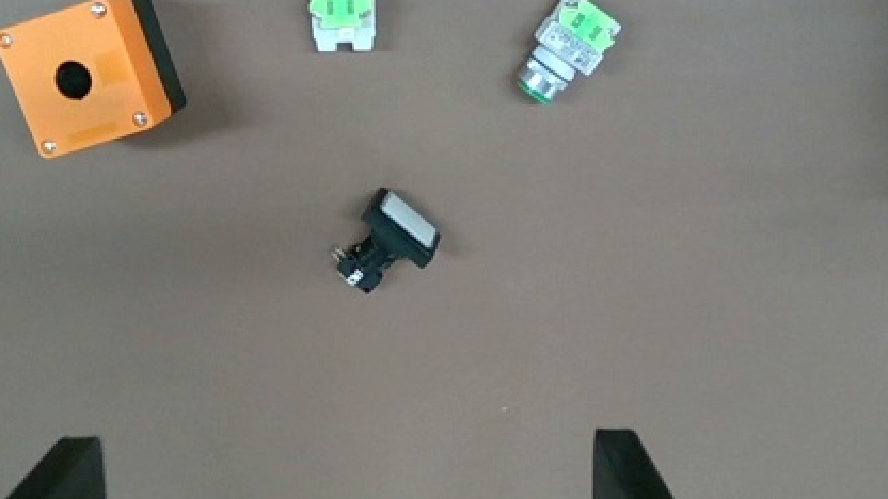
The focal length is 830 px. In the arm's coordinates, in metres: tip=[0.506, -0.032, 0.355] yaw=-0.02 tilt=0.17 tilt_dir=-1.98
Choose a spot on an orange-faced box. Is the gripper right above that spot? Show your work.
Orange-faced box: pixel (88, 67)
Going straight down, the gripper lands at: (426, 99)
Offset right in the picture ~ -0.184 m
Offset up in the picture ~ 0.032 m
Picture right, in the arm's axes = (cos(yaw), sin(yaw)) = (cos(-0.02), sin(-0.02)) = (1.000, -0.020)
Picture up, in the arm's axes = (-sin(yaw), cos(yaw)) = (0.020, 1.000)
Move = offset right * picture right + offset up * picture up = -0.184 * (1.000, -0.020) + 0.032 * (0.020, 1.000) = (-0.183, 0.036) m
New position = tip + move = (0.506, -0.032) + (-0.183, 0.036) = (0.323, 0.004) m
Length of the move = sqrt((-0.183)**2 + 0.036**2) = 0.187 m
Lined up (within 0.02 m)? 0.187 >= 0.02, so no
